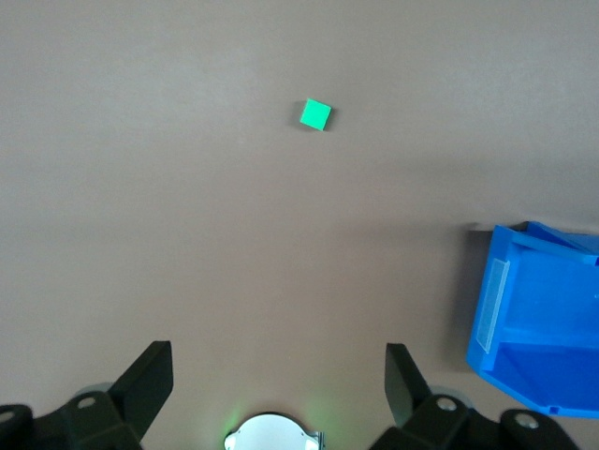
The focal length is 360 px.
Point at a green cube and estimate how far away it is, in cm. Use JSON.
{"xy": [314, 116], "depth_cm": 53.6}
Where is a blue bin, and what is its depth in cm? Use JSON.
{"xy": [533, 347], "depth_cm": 62.0}
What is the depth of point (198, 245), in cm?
61.4
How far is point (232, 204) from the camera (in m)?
0.593
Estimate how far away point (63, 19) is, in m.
0.533
